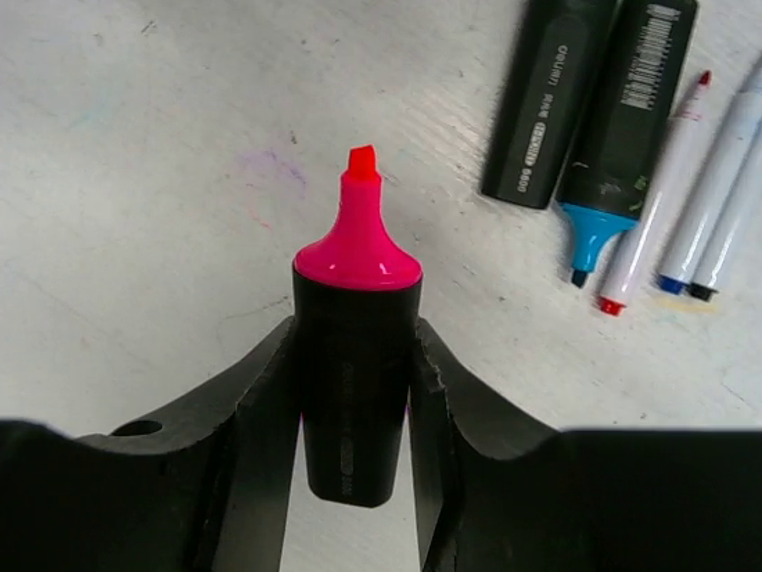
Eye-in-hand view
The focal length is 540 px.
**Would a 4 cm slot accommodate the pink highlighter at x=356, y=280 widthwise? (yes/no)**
yes

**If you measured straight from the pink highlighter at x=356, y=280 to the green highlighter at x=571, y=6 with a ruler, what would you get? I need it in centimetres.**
12.0 cm

